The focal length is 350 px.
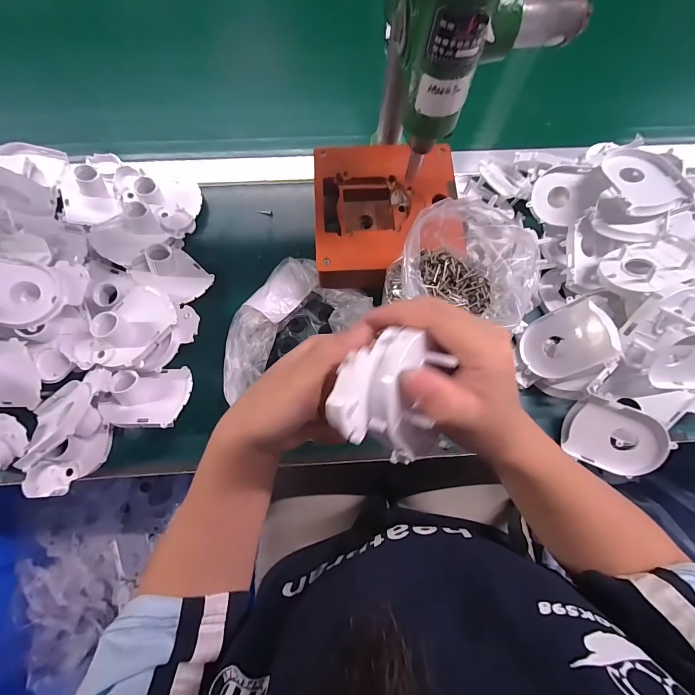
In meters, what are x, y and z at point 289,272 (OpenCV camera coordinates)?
(-0.066, -0.085, 0.394)

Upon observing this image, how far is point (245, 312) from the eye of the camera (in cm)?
37.7

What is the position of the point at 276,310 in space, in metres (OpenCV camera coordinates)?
(-0.075, -0.039, 0.372)

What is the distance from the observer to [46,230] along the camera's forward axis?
1.106ft

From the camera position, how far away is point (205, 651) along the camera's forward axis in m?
0.232

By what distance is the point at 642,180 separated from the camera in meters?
0.360

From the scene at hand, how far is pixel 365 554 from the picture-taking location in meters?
0.292

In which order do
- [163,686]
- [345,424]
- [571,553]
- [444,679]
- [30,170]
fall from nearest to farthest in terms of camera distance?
[345,424] < [444,679] < [163,686] < [571,553] < [30,170]

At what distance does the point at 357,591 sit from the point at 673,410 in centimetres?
34.1

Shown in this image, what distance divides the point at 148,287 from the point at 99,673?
30.9 cm

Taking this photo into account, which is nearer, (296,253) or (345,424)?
(345,424)

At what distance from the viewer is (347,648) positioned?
0.660 feet

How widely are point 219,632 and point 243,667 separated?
0.111 feet

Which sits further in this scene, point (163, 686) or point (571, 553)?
point (571, 553)

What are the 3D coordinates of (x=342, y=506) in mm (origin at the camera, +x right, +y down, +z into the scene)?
(-7, 222, 487)

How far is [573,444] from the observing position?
1.158ft

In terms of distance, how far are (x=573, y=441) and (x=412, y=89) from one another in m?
0.347

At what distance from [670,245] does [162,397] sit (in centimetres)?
52.6

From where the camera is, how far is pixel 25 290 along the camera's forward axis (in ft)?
1.076

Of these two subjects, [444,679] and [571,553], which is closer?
[444,679]

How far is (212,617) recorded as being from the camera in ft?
0.817

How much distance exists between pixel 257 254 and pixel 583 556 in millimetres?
428

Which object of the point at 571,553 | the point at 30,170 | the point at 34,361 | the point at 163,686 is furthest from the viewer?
the point at 30,170
